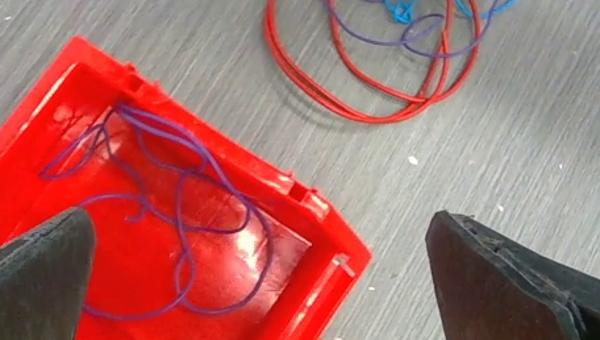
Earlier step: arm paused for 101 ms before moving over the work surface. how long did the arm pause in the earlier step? The arm paused for 101 ms.
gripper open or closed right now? open
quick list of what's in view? red tray, purple, red and blue cords, gripper jaws, grey surface
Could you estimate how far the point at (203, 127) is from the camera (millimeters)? Roughly 255 millimeters.
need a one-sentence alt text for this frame An open gripper above a grey surface with a red plastic tray and several coloured cords.
